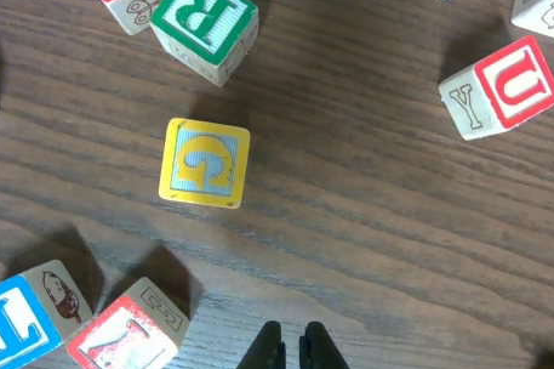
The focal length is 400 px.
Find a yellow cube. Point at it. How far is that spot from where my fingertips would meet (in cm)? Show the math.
Where the fingertips would meet: pixel (285, 344), depth: about 9.5 cm
Yellow cube: pixel (206, 146), depth: about 14.4 cm
Forward = object depth - fingertip depth = 14.4 - 9.5 = 4.9 cm
Right of the fingertips: about -2.9 cm
Down from the fingertips: about -5.5 cm
Distance = sqrt(forward^2 + right^2 + down^2) = sqrt(4.9^2 + (-2.9)^2 + (-5.5)^2) = 7.9 cm
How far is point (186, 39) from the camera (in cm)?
14.2
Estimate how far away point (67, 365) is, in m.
0.171
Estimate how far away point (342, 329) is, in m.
0.184
